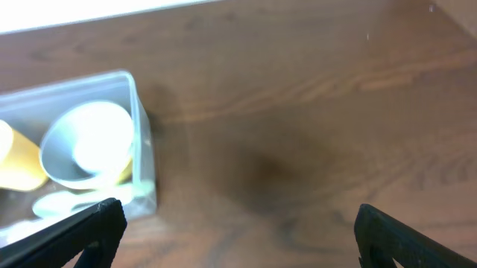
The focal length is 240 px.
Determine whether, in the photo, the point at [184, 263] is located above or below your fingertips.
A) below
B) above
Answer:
A
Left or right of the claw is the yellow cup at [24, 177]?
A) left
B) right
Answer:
A
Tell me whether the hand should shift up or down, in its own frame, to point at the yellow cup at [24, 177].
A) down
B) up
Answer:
A
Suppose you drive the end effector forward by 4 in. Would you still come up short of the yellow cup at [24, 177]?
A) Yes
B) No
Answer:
A
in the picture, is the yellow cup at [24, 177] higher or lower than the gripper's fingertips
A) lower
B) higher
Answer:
B
